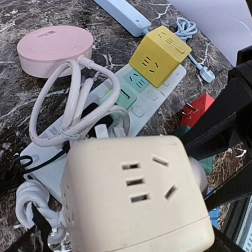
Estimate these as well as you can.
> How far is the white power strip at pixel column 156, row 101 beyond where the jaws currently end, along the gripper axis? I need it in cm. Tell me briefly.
Something like 20.1 cm.
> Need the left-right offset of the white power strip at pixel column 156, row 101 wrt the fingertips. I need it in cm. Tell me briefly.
Around 4.3 cm to the right.
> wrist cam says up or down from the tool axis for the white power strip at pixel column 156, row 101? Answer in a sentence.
Camera frame says up.
